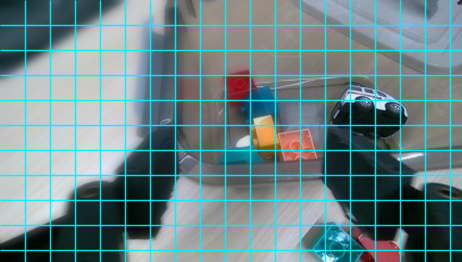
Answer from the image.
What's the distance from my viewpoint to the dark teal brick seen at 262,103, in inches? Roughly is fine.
10 inches
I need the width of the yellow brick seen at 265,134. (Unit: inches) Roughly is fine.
1 inch
